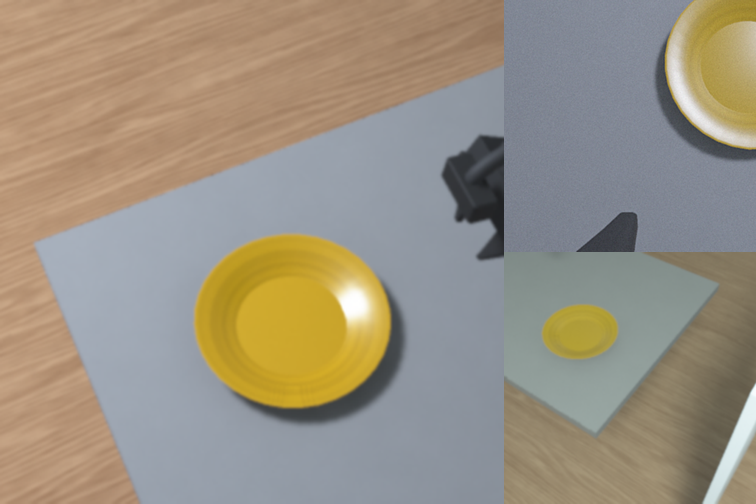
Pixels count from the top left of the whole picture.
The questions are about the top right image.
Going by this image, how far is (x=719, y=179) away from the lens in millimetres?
301

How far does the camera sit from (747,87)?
302mm

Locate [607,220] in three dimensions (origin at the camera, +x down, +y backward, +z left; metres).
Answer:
(0.117, -0.320, 0.027)

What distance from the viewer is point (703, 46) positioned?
0.317m

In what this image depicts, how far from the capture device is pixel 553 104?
0.348 meters

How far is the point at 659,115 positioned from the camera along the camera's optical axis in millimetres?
322

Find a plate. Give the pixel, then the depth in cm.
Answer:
(753,69), 30.3 cm

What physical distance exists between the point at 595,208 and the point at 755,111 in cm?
23.3

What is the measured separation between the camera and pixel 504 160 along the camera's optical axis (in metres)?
0.351

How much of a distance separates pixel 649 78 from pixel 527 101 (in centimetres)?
16.2

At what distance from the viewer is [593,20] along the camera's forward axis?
351 millimetres

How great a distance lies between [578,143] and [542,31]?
0.161 meters

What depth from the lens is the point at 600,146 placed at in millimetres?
331

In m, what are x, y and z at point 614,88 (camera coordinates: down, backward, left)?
(-0.049, -0.336, 0.020)
